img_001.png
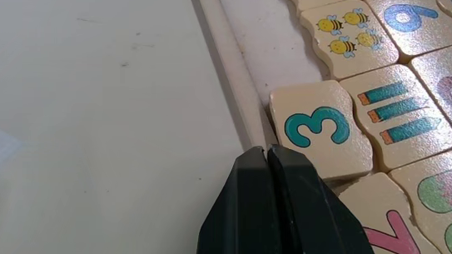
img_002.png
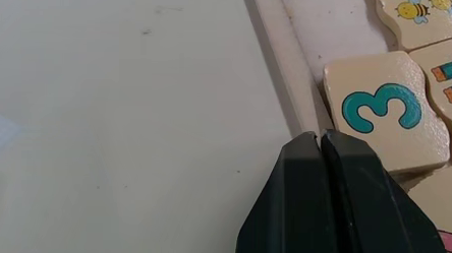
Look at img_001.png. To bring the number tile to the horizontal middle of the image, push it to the left.
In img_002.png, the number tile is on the right.
